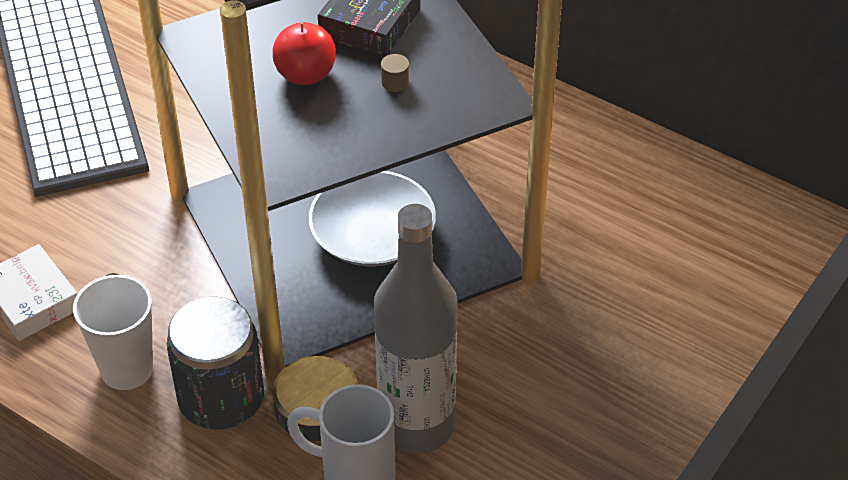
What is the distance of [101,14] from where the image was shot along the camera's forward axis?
6.572 feet

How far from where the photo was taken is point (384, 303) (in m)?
1.452

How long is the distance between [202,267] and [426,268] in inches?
15.99

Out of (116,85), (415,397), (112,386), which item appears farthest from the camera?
(116,85)

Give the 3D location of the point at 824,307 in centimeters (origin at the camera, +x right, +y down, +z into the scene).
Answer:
(31.1, 5.2, 126.2)

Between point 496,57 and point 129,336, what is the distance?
1.478ft

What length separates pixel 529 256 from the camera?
1.699m

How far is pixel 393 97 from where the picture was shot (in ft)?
5.152

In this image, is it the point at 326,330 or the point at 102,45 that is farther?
the point at 102,45

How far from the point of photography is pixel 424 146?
1526 millimetres

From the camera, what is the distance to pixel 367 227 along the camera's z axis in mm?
1771

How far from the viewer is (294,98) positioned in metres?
1.570

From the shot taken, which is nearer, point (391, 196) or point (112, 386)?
point (112, 386)

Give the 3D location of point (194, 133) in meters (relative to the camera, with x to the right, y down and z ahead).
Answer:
(-0.266, -0.123, 1.884)

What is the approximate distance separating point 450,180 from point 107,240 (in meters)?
0.384

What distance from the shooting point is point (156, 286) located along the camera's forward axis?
1.730 metres

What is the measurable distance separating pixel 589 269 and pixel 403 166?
25.0 cm

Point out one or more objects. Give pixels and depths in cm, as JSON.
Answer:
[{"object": "cylinder", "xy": [395, 72], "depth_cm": 155.7}, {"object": "jar", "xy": [215, 363], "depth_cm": 152.7}]
